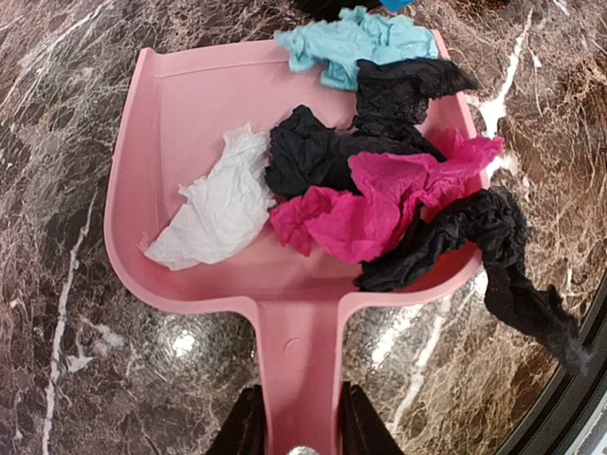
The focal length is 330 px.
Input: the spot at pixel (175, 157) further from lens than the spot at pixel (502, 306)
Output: yes
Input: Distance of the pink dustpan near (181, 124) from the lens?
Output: 13.7 centimetres
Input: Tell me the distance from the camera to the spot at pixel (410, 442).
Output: 12.2 centimetres
